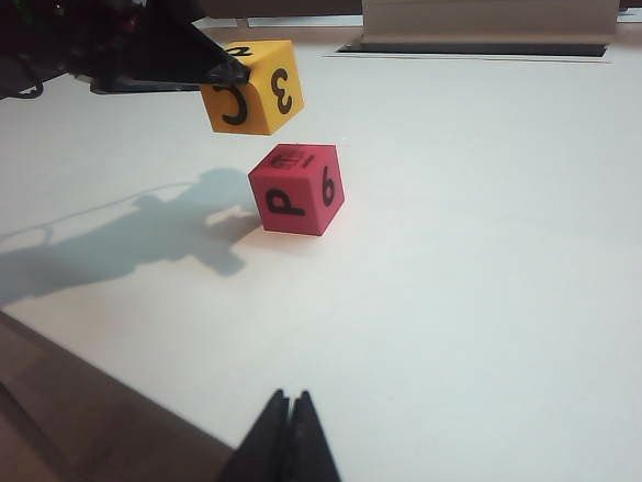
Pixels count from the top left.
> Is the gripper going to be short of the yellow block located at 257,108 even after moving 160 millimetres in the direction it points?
Yep.
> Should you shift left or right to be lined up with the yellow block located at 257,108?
Left.
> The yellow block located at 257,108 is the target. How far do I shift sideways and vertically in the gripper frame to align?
Left: 51 millimetres, then down: 30 millimetres.
